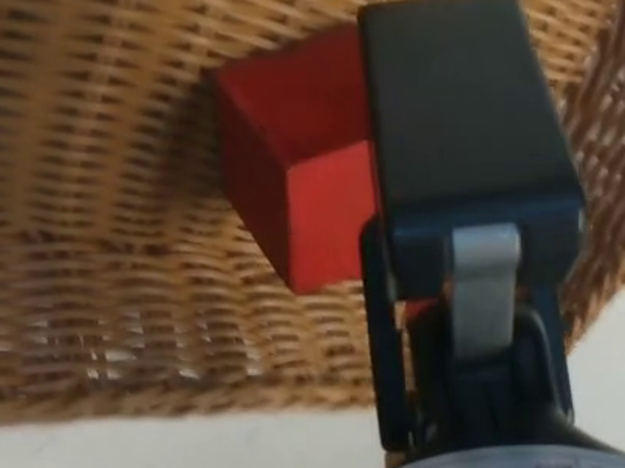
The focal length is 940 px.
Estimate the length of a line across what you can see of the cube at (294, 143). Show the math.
Actual size ≈ 7.0 cm
Edge pixels: (284, 48), (311, 292)
Size in pixels = √((311 - 284)² + (292 - 48)²) = 245 px
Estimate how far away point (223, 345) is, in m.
0.31
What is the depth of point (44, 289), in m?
0.28
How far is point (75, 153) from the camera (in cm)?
26.5
